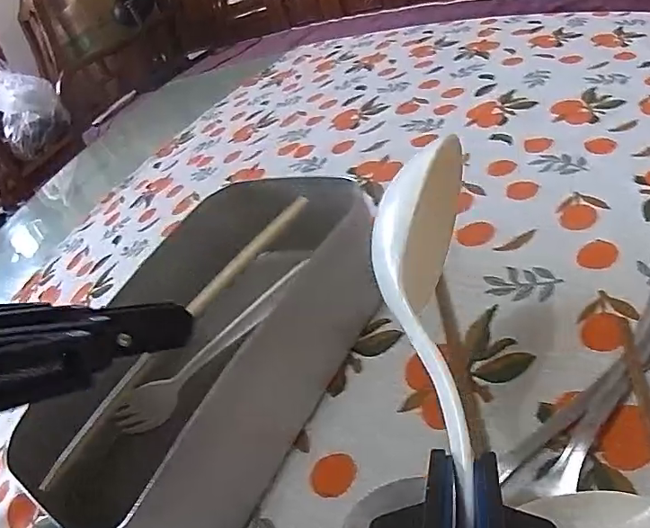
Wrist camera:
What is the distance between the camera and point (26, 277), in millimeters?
Around 573 mm.
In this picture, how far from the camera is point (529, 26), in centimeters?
It's 55.2 cm away.
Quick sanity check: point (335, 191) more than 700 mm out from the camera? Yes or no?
no
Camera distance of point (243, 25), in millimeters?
Its depth is about 1787 mm.
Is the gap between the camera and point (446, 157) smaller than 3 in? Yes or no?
no
